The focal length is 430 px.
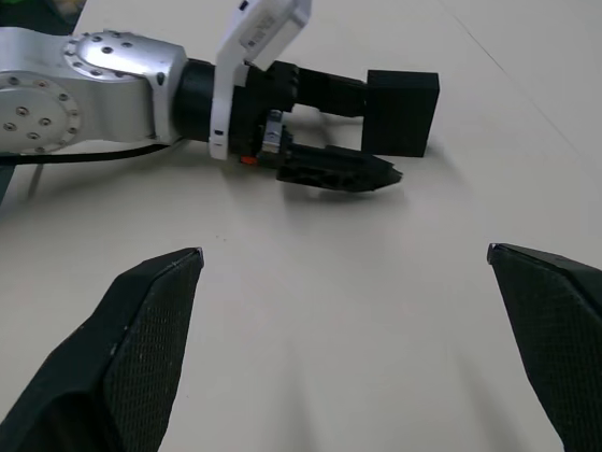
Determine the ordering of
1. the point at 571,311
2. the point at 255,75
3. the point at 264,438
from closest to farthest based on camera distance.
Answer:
the point at 571,311
the point at 264,438
the point at 255,75

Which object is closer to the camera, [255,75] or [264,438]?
[264,438]

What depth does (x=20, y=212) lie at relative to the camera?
27.5cm

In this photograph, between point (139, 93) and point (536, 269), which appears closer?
point (536, 269)

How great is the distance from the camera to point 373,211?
256 mm

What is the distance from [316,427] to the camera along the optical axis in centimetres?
18.2

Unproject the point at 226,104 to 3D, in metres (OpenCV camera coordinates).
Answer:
(-0.042, -0.069, 0.245)

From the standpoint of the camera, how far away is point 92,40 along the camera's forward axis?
249 mm

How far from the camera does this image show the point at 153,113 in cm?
25.9

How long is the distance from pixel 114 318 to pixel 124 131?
22.0 cm

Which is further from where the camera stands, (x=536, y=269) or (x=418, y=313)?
(x=418, y=313)

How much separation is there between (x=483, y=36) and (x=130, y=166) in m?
0.344

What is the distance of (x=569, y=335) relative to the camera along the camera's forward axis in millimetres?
72

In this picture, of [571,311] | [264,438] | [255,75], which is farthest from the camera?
[255,75]

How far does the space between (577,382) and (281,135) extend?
206mm

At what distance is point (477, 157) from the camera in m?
0.284

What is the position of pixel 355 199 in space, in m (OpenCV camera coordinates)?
(0.034, -0.017, 0.263)

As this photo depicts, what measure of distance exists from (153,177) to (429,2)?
0.362 metres

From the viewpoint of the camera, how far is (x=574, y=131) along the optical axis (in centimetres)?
30.4

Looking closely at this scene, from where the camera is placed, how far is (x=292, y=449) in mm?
177

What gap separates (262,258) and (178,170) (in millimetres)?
96

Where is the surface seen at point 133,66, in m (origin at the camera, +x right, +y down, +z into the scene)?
(-0.095, -0.091, 0.243)
